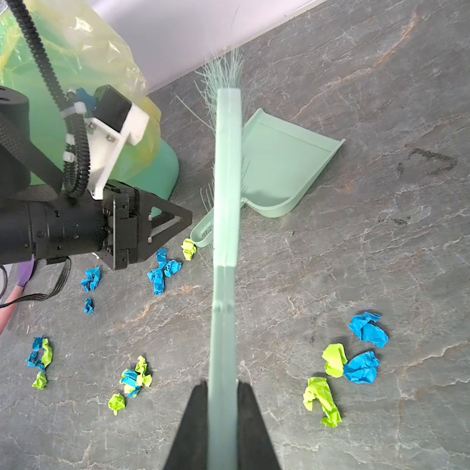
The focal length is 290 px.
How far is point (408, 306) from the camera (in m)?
0.264
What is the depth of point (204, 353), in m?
0.359
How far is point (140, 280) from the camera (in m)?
0.461
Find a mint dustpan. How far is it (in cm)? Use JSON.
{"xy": [287, 154], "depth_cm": 38.4}
